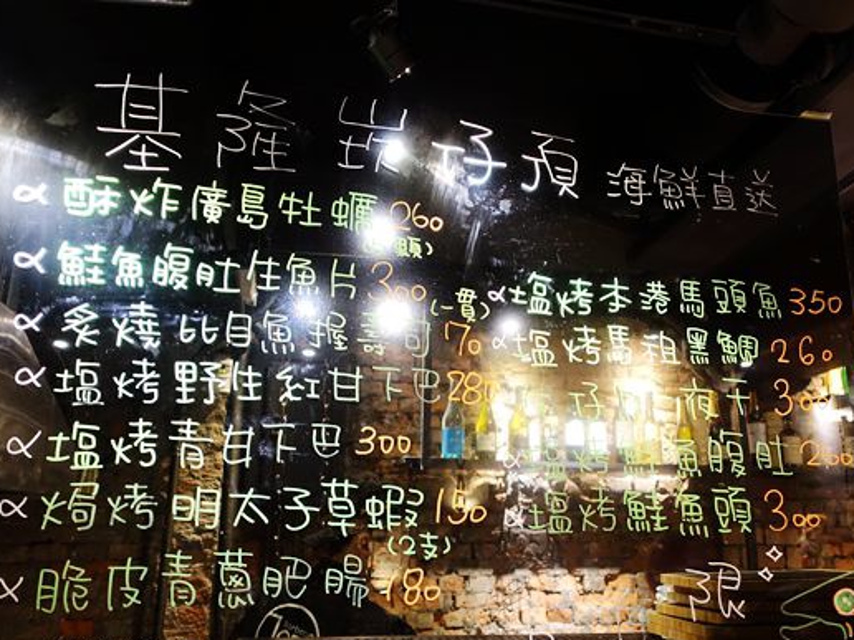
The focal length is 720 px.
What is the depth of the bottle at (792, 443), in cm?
315.0
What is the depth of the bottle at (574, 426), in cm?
305.0
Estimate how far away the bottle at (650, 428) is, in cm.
307.0
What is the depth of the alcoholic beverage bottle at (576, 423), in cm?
305.0
